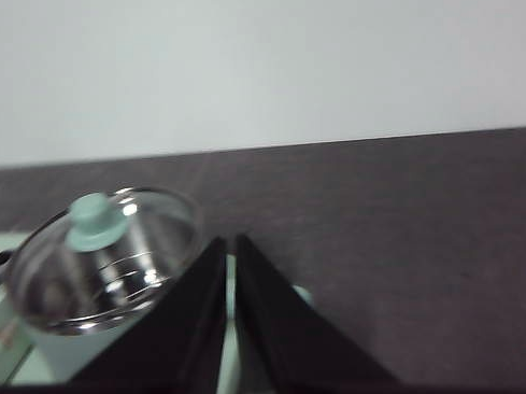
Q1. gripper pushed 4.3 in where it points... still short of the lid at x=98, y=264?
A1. yes

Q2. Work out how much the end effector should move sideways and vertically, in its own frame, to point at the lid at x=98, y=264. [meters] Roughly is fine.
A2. 0.10 to the left, 0.16 down

